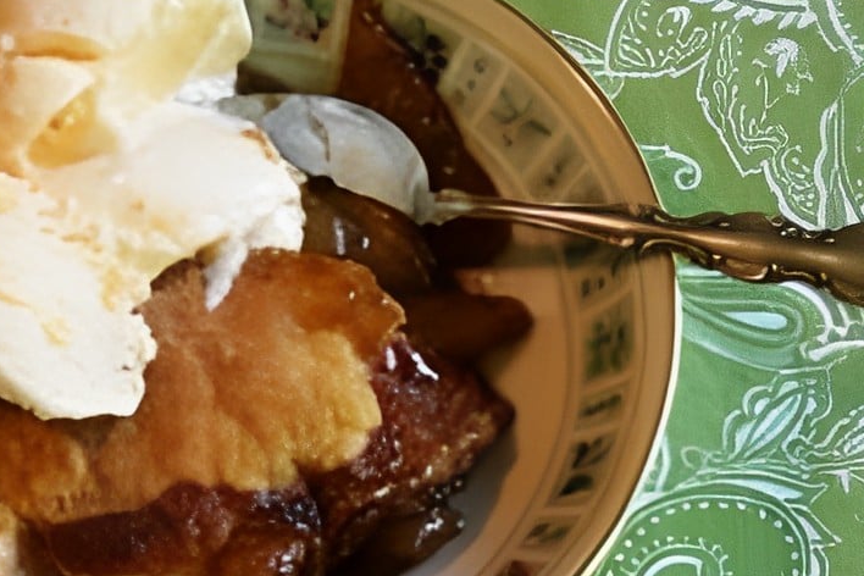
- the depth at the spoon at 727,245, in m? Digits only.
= 0.248
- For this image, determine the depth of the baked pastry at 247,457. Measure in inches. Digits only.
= 9.9
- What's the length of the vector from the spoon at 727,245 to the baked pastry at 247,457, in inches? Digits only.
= 3.6
